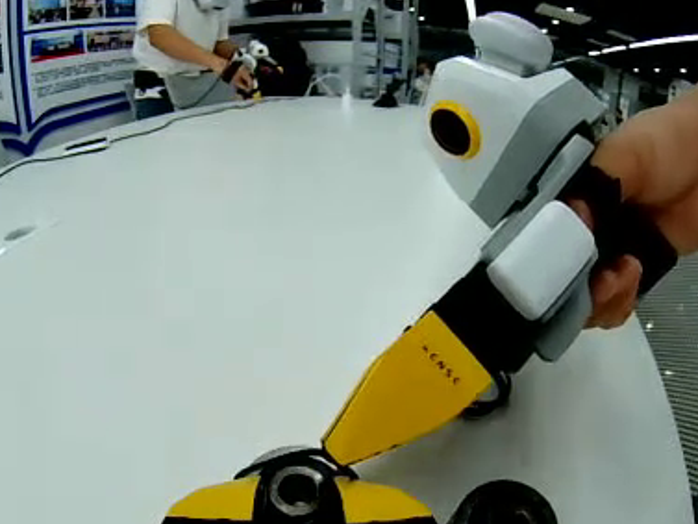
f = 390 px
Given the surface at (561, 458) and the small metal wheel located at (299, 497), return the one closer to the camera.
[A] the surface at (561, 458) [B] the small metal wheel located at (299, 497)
B
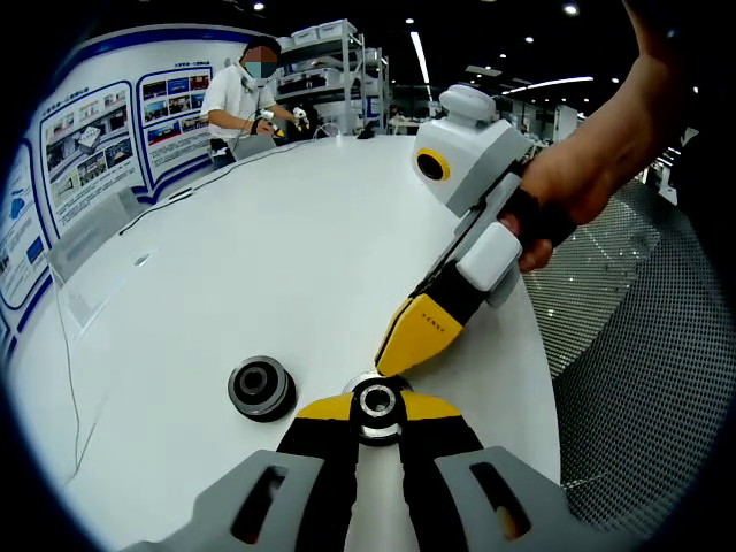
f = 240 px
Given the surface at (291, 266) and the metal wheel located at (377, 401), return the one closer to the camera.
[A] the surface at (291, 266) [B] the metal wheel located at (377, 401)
B
